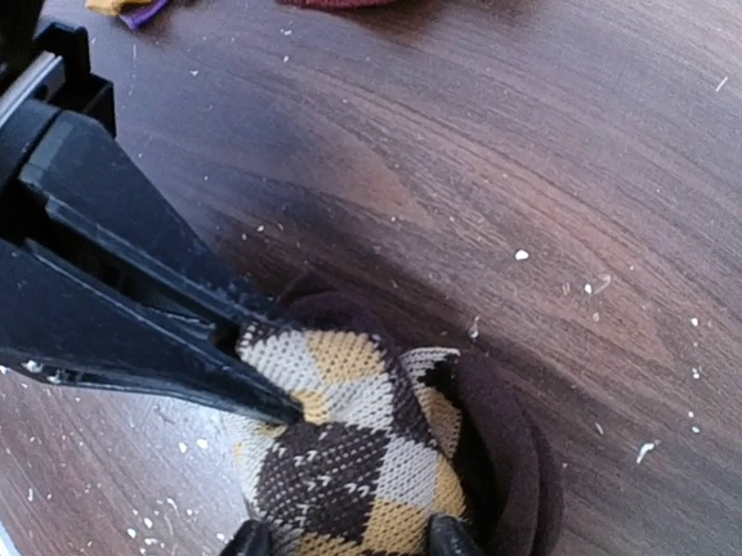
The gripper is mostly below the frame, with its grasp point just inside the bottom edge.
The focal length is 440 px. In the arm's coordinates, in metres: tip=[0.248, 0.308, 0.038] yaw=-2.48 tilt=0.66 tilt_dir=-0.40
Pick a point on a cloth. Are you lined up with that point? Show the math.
Cloth: pixel (409, 436)
Going straight down, the gripper lands at: (349, 540)
Gap right in the picture ≈ 0.015 m
Gap up in the picture ≈ 0.025 m
Picture right, in the arm's axes = (cos(yaw), sin(yaw)) = (cos(-2.48), sin(-2.48)) = (-0.789, -0.614)
Picture up, in the arm's axes = (-sin(yaw), cos(yaw)) = (0.614, -0.789)
Move = gap right × picture right + gap up × picture up = 0.015 × (-0.789, -0.614) + 0.025 × (0.614, -0.789) = (0.004, -0.029) m
Goal = tip + move = (0.248, 0.308) + (0.004, -0.029) = (0.252, 0.279) m
Length of the move = √(0.004² + (-0.029)²) = 0.029 m
Lined up (within 0.02 m)? 0.029 ≥ 0.02, so no
